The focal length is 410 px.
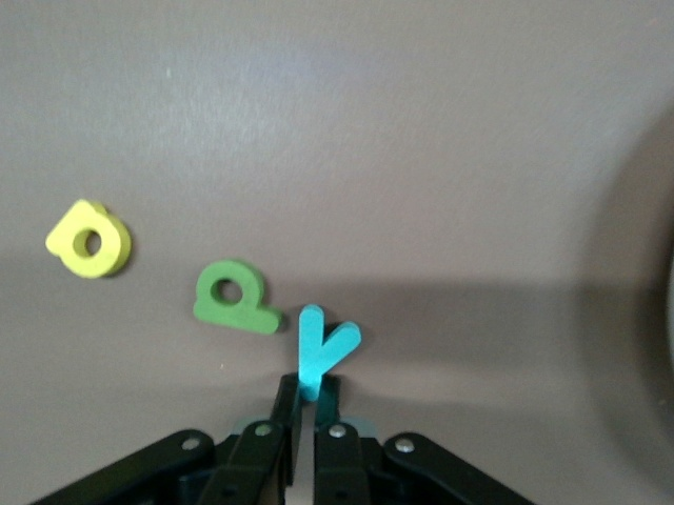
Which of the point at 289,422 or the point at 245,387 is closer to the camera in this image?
the point at 289,422

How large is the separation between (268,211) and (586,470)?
0.16m

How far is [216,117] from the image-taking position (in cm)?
15.2

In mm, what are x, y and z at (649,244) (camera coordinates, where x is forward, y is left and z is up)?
(149, -115, 4)

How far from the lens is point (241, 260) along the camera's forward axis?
0.16 meters

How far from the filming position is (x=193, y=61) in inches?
5.94

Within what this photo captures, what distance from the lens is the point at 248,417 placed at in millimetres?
163

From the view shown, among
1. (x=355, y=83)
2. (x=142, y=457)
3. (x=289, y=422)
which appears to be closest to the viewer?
(x=142, y=457)

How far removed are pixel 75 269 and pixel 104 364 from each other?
1.60 inches

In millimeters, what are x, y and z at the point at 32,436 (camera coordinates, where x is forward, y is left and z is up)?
(167, 127, -75)

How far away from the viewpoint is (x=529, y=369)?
156 mm

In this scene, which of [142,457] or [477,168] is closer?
[142,457]

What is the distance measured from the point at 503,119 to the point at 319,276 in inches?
3.53

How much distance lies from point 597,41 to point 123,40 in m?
0.17

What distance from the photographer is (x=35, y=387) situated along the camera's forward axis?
0.541ft

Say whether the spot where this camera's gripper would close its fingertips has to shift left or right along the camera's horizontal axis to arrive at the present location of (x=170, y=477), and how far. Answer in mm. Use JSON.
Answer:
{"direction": "left", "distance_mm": 31}

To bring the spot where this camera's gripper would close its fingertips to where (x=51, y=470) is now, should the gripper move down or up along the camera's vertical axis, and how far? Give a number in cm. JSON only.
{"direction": "down", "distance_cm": 3.0}

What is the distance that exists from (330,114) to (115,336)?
12.1 centimetres

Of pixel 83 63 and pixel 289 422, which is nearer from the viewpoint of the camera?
pixel 289 422

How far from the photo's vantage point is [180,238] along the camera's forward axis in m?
0.16

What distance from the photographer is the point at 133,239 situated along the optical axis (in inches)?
6.21

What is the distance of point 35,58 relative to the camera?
0.501 ft

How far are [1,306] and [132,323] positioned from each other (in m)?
0.05

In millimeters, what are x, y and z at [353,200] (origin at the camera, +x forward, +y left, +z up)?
(153, -5, 20)

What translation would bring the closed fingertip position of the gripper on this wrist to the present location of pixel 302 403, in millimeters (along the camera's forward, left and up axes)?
(-8, 3, 3)

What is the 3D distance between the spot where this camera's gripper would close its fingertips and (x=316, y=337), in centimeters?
3.4

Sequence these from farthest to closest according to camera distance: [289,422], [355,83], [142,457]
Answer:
[355,83] → [289,422] → [142,457]
